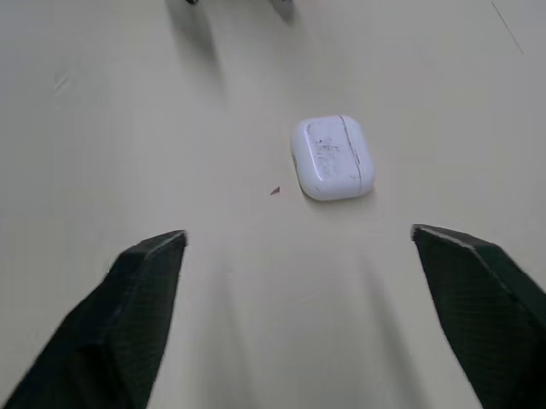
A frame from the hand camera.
> Is it the spot at 104,296 or the spot at 427,263 that's closer to the camera?
spot at 104,296
> How far is the spot at 210,362 from where the picture was taken, in cm? Just the number.
14.9
> closer to camera: the spot at 199,14 or the spot at 330,204?
spot at 330,204
> What distance separates the spot at 104,296 from the spot at 199,14, in cm? Just the number.
22.3
> Please verify whether the lens is less than 32cm from the spot at 352,360. Return a boolean.
true
> How far away from the viewer does the spot at 304,231 sit, in cm? Just the number.
18.6
